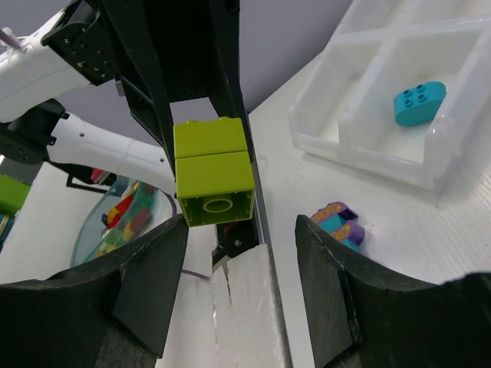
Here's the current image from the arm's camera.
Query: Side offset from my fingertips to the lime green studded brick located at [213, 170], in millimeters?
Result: left by 10 millimeters
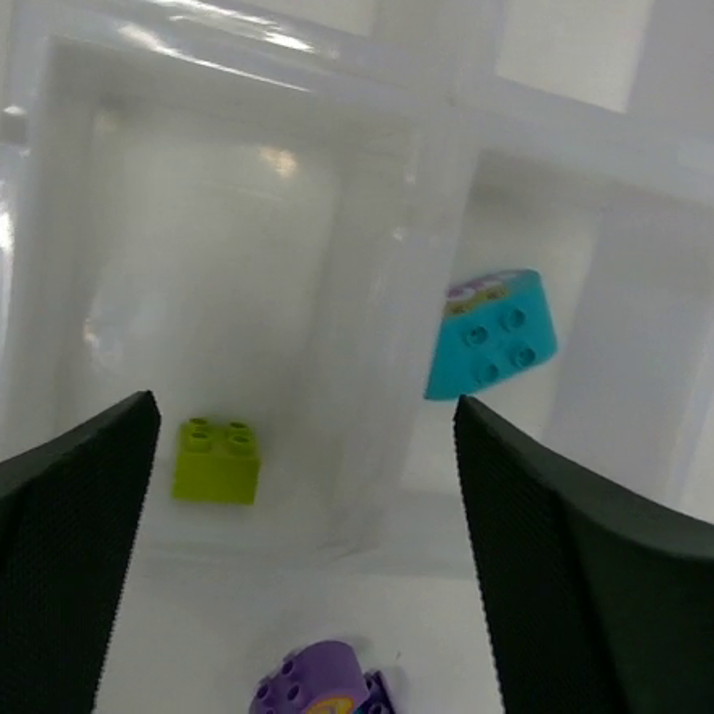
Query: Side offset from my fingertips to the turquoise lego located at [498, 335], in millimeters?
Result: right by 70 millimeters
